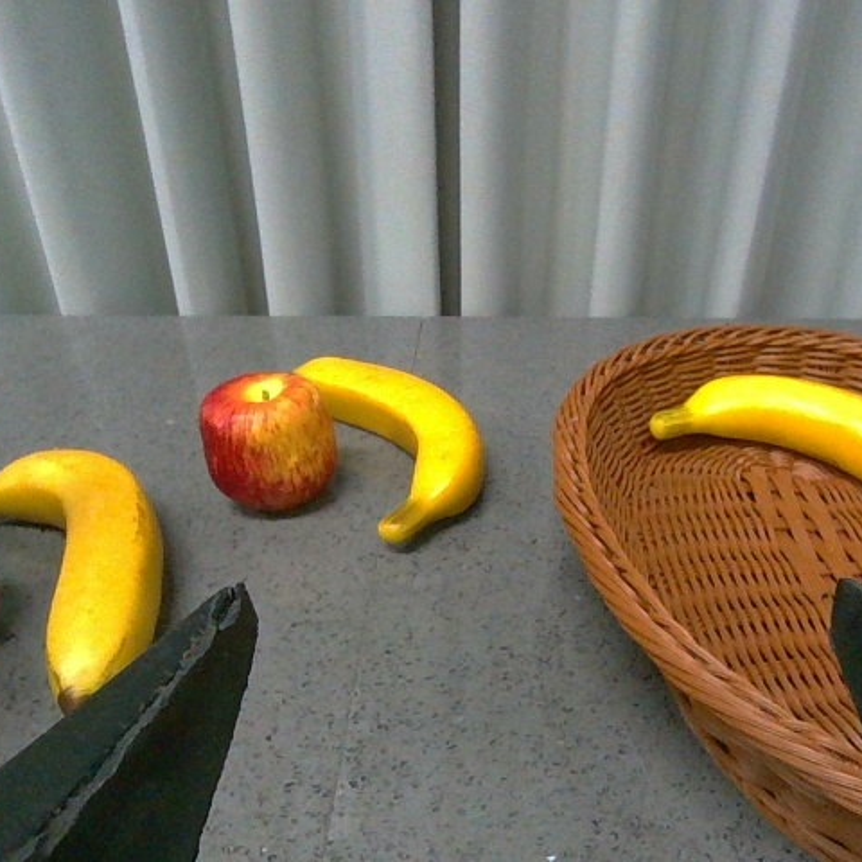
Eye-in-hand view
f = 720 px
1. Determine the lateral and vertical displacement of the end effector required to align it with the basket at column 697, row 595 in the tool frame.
right: 0.093 metres, down: 0.143 metres
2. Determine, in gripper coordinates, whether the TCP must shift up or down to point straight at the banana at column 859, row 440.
down
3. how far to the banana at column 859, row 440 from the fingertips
around 0.335 metres
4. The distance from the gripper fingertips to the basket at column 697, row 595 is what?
around 0.233 metres
